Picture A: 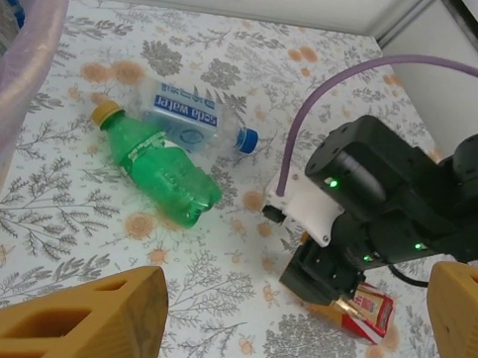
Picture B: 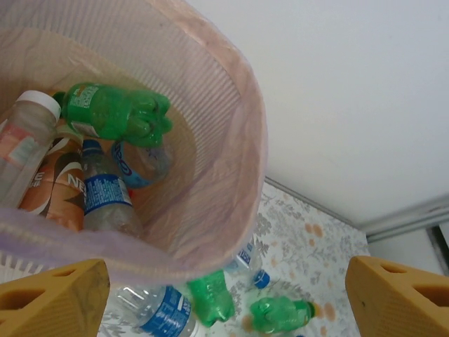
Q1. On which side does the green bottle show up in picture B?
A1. Left

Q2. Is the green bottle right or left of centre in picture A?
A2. Left

